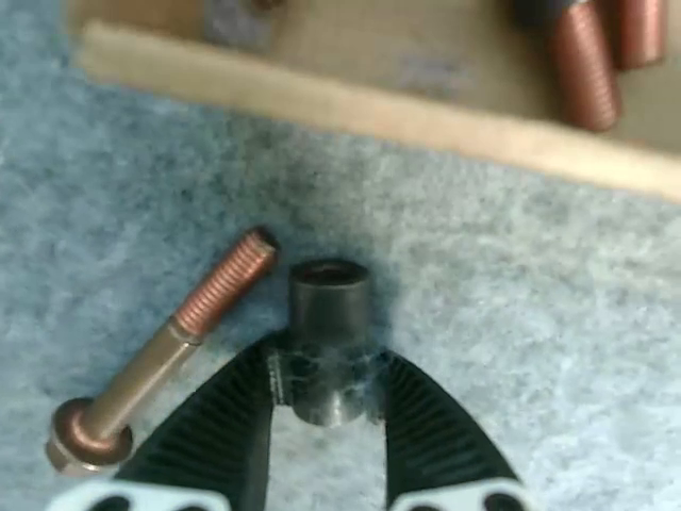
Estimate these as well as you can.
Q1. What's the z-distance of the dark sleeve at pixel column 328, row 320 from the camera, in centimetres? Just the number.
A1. 9.9

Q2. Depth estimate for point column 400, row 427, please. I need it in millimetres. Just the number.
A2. 96

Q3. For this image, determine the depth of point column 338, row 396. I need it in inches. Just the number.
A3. 4.1

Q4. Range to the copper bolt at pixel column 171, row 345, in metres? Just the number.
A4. 0.108

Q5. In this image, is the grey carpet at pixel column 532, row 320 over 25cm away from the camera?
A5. no

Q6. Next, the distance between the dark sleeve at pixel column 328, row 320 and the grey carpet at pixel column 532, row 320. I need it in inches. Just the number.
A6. 1.9

